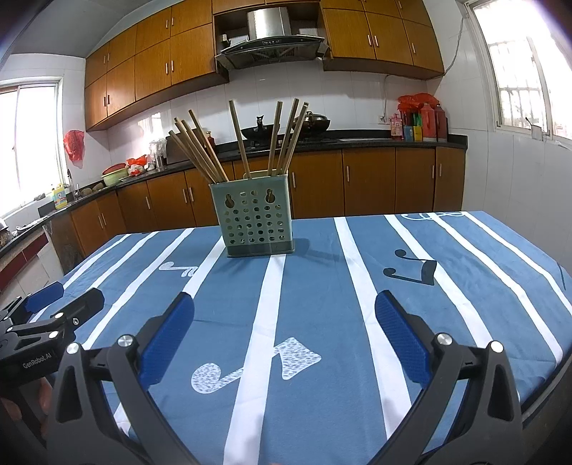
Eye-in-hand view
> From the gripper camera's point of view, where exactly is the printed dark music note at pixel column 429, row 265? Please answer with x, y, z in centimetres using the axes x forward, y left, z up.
30.3, -23.9, -5.3
